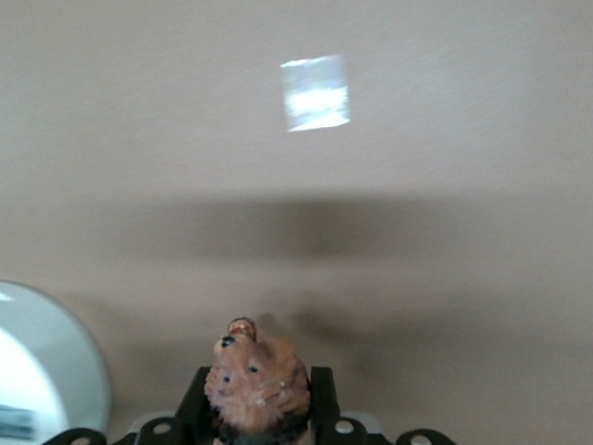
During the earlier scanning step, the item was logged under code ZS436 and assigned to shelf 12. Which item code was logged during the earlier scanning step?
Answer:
The item code logged was ZS436.
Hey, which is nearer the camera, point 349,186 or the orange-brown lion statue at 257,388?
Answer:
The orange-brown lion statue at 257,388.
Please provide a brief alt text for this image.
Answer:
Furry brown animal figurine at a black gripper
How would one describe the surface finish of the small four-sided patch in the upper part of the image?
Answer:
Shiny and reflective
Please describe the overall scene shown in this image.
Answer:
A small orange-brown animal figurine with a fur-like texture is positioned between black gripper parts at the bottom of the image. Behind it is a plain beige-grey surface with blurred shadows and a small glossy patch. A pale, rounded object is partly visible at the lower left.
